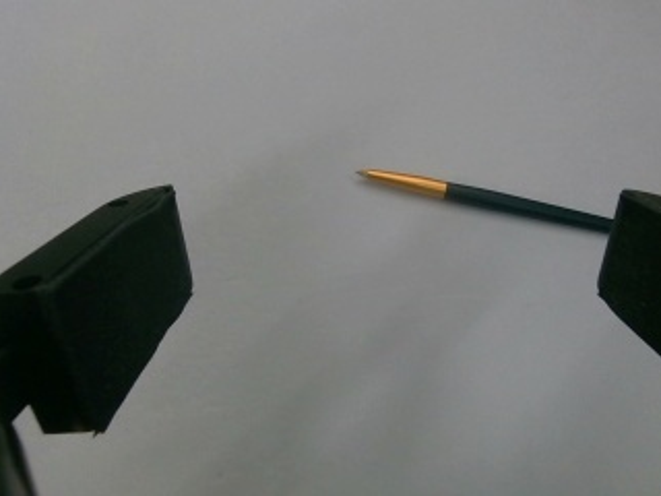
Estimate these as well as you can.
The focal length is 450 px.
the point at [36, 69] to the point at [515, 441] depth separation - 87 millimetres
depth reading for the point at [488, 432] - 156 millimetres
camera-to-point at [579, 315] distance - 172 millimetres
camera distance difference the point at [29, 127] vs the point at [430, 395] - 62 millimetres
